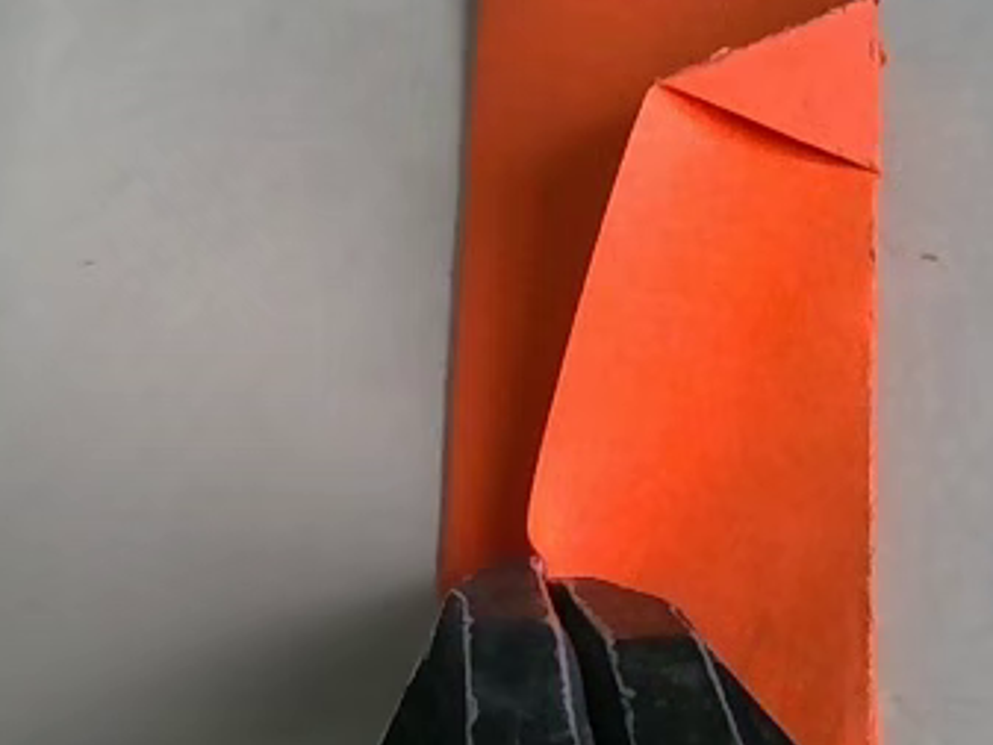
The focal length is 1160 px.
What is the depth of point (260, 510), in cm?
10.8
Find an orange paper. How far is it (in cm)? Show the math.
Position in the image: (670, 142)
Edge pixels: (455, 337), (870, 337)
Size in the image = 870 - 455 = 415 px
Actual size ≈ 4.2 cm
Distance = focal length · actual size / size in the image = 1160 · 4.2 / 415 = 11.7 cm
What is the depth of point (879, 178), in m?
0.127
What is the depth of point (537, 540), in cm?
10.5
